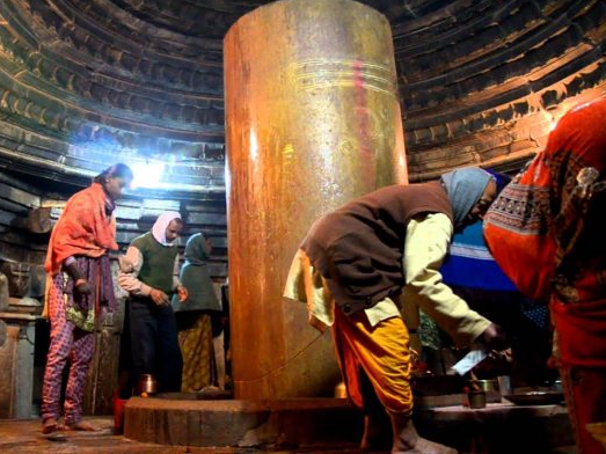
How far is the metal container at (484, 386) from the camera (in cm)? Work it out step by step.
Edges: (469, 381), (498, 381)
Real size ≈ 14.7 cm
Size in pixels = 498 − 469 = 29 px
Focal length ≈ 570 px
Distance = focal length × real size ÷ size in pixels = 570 × 14.7 ÷ 29 = 288.9 cm
